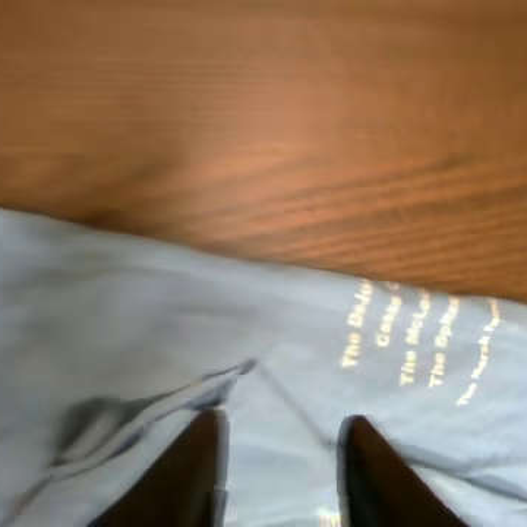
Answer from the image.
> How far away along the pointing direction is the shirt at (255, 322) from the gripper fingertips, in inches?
6.8 inches
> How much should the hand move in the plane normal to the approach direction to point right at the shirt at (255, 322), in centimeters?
left: 1.8 centimeters and down: 8.6 centimeters
